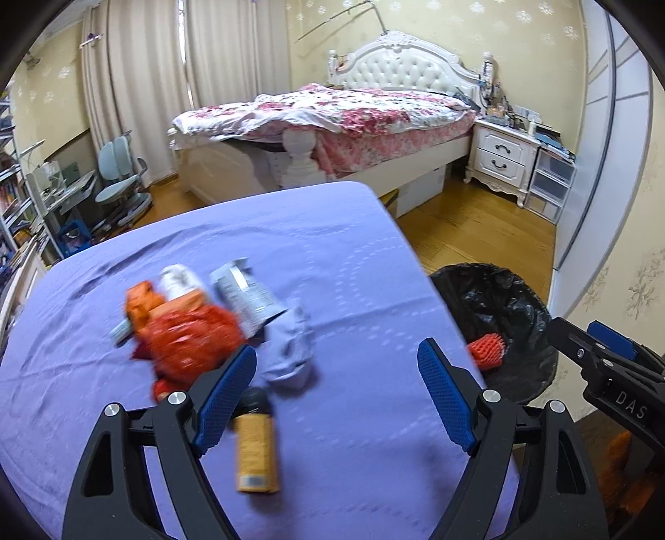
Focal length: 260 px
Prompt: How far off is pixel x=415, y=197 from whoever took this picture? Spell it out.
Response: one thousand three hundred ninety-four millimetres

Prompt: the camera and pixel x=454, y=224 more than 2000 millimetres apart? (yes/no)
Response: no

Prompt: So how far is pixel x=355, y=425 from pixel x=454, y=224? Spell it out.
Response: one thousand four hundred forty-four millimetres

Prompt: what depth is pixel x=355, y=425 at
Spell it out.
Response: one hundred forty-one millimetres

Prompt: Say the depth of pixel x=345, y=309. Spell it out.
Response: two hundred seven millimetres

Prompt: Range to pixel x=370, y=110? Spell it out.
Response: eight hundred fourteen millimetres

